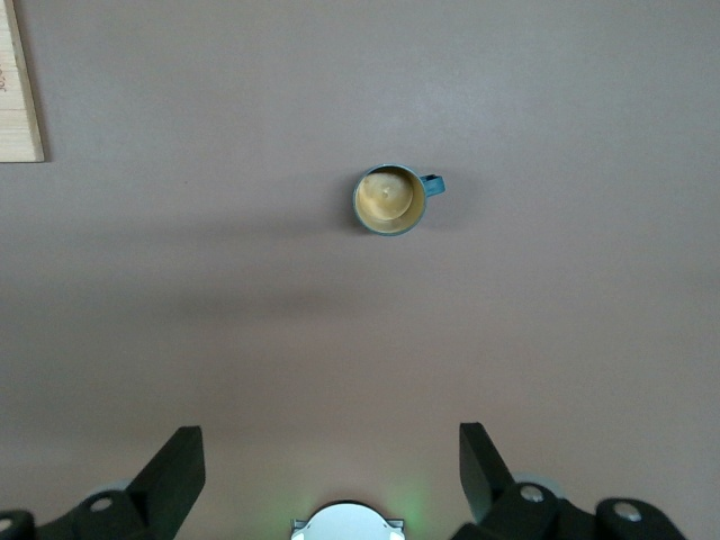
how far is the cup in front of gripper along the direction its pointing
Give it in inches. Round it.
17 in
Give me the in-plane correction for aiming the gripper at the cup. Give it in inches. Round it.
right 2 in; up 4 in
